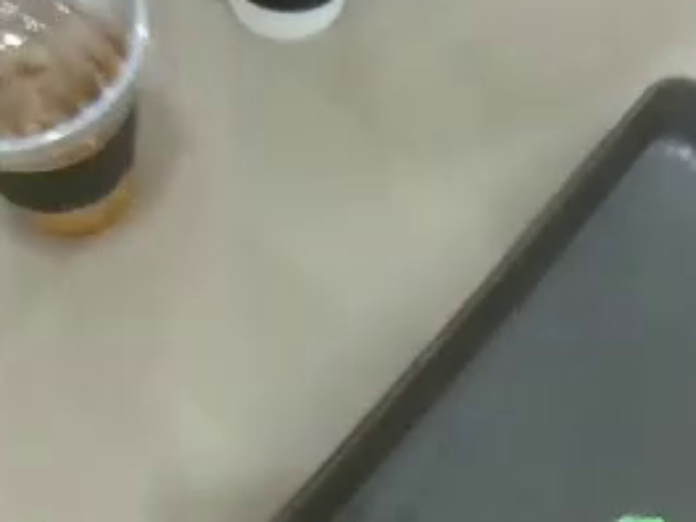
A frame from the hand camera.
<question>At what distance from the camera does the cups located at [14, 59] appear in millimeters? Use a full sentence.</question>
<answer>The camera sees the cups located at [14, 59] at a depth of 288 mm.</answer>
<question>Distance between the point at [649, 494] and the cups located at [14, 59] please
Answer in millimeters. Use a full sentence.</question>
<answer>Going straight from the point at [649, 494] to the cups located at [14, 59] covers 335 mm.</answer>
<question>how far away is the point at [130, 351] from the point at [32, 378]
Answer in millimeters. Use a full sentence.</question>
<answer>The Euclidean distance from the point at [32, 378] to the point at [130, 351] measures 46 mm.</answer>
